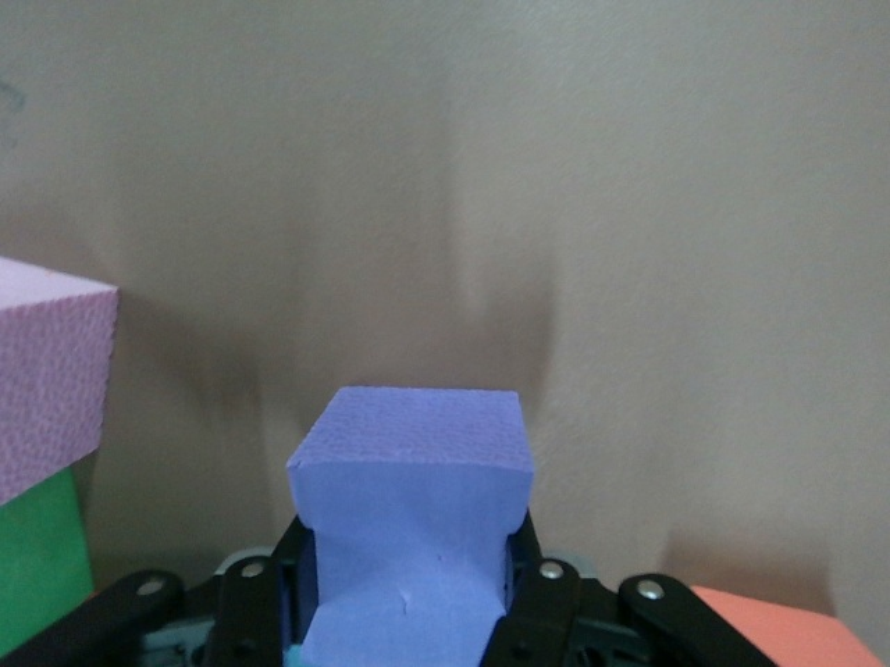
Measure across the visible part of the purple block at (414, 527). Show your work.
Actual size: about 5.2 cm
Edge pixels: (309, 527), (518, 527)
Size in the image = 518 - 309 = 209 px
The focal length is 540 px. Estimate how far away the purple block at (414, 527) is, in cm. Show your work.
Depth = focal length * actual size / size in the image = 540 * 5.2 / 209 = 13.4 cm
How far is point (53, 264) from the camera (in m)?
0.18
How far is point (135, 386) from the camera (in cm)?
18.6
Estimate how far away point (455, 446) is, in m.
0.14
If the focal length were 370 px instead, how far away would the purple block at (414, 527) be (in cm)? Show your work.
Depth = focal length * actual size / size in the image = 370 * 5.2 / 209 = 9.2 cm
